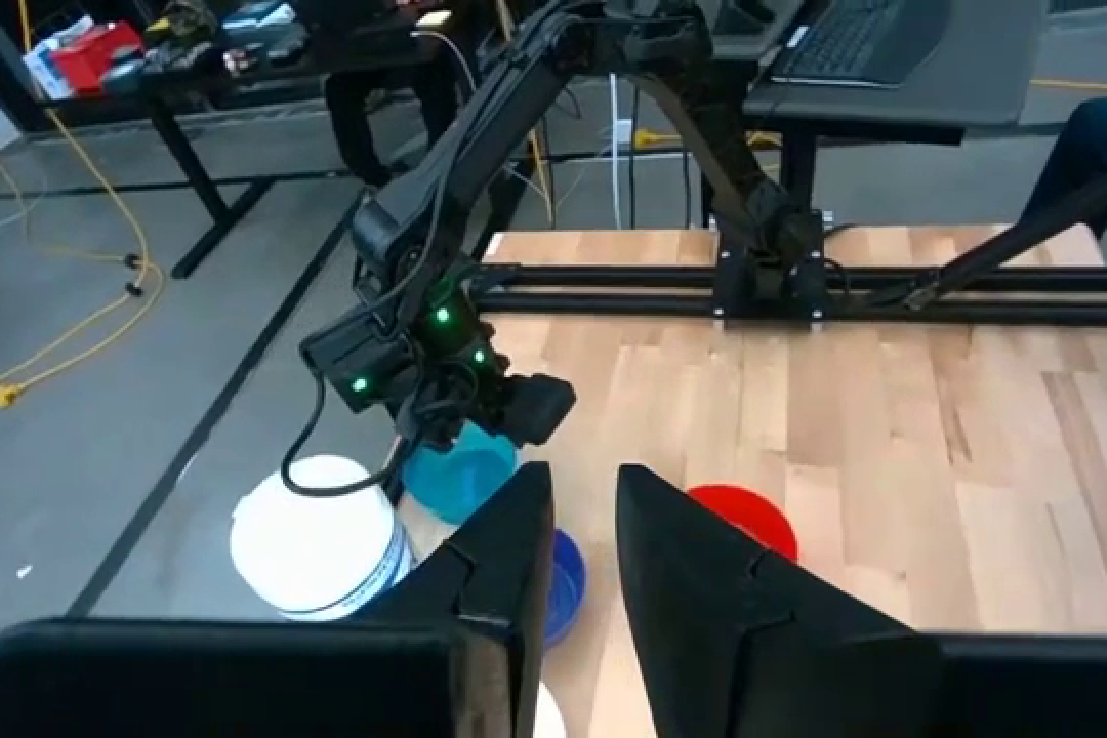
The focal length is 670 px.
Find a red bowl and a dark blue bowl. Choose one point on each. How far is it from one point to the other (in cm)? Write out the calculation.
Red bowl: pixel (765, 519), depth ~ 56.3 cm
Dark blue bowl: pixel (568, 564), depth ~ 57.8 cm
Gap in the image plane ~ 17.2 cm
Depth gap = 57.8 - 56.3 = 1.5 cm
Distance = sqrt(gap in the image plane**2 + depth gap**2) = sqrt(17.2**2 + 1.5**2) = 17.3 cm
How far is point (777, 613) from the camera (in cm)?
6.0
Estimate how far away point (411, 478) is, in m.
0.689
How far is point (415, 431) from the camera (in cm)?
52.5
